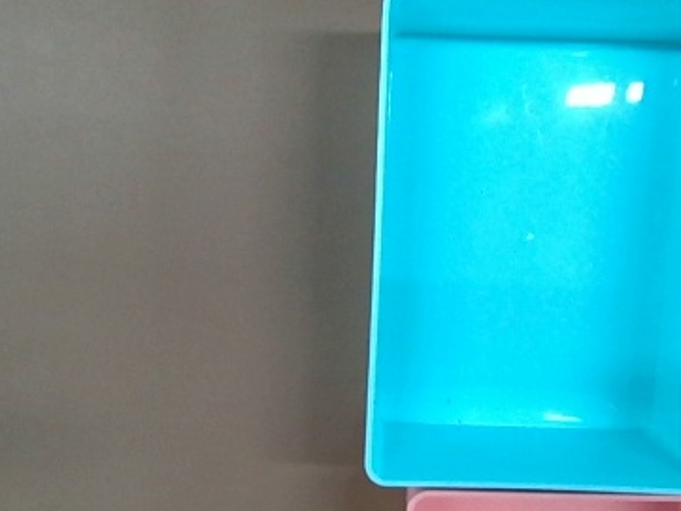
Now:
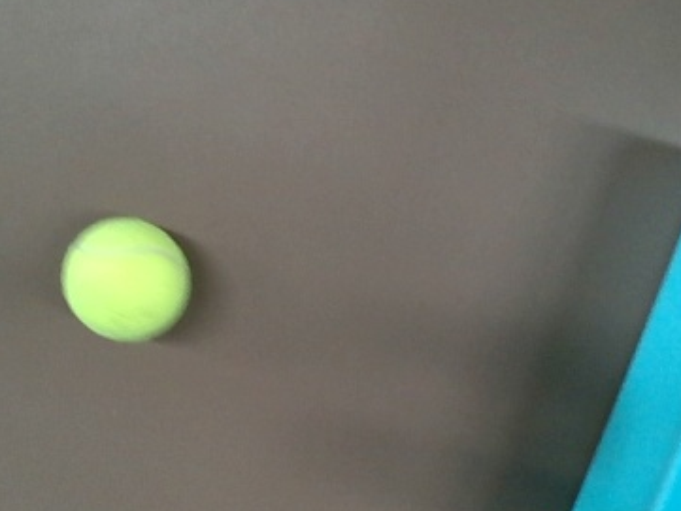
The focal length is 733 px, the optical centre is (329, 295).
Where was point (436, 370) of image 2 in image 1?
[231, 256]
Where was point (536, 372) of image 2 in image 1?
[309, 237]
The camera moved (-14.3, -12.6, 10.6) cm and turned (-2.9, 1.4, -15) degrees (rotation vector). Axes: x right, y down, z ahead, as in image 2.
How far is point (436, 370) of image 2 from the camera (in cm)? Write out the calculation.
Match in image 1: (231, 256)
Lens distortion: small
Corrected for the turn = (231, 256) rotated by (2.9, -1.4, 15) degrees = (231, 192)
Shift in x = 231 − 436 = -205 px
Pixels from centre = 231 − 329 = -98 px
Depth = (focal length × move right − pixels from centre × move ahead) ÷ shift = (733 × (-14.3) − (-98) × 10.6) ÷ (-205) = (-10481.9 − (-1038.8)) ÷ (-205) = -9443.1 ÷ (-205) = 46.1 cm
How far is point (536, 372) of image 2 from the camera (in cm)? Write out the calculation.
Match in image 1: (309, 237)
Lens distortion: small
Corrected for the turn = (309, 237) rotated by (2.9, -1.4, 15) degrees = (312, 194)
Shift in x = 312 − 536 = -224 px
Pixels from centre = 312 − 329 = -17 px
Depth = (focal length × move right − pixels from centre × move ahead) ÷ shift = (733 × (-14.3) − (-17) × 10.6) ÷ (-224) = (-10481.9 − (-180.2)) ÷ (-224) = -10301.7 ÷ (-224) = 46.0 cm
